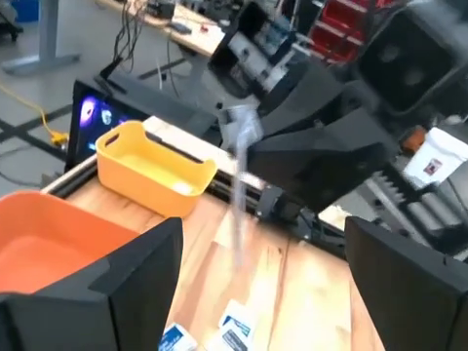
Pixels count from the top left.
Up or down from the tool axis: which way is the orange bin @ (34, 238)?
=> down
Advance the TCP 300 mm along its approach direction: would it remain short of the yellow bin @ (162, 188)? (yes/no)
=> yes
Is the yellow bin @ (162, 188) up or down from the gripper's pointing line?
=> down
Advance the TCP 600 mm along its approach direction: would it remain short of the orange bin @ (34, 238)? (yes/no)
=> no
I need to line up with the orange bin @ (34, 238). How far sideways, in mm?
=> left by 292 mm
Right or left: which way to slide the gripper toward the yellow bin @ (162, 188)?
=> left
